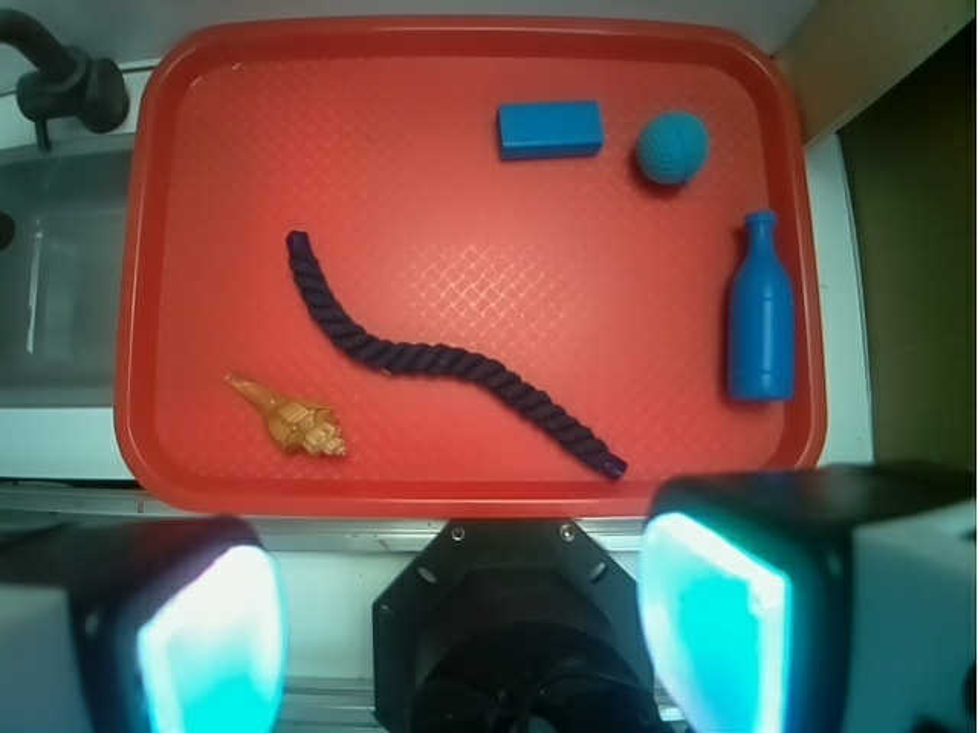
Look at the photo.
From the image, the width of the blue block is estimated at 3 centimeters.
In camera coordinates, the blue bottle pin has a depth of 28 centimeters.
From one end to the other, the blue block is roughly 6 centimeters.
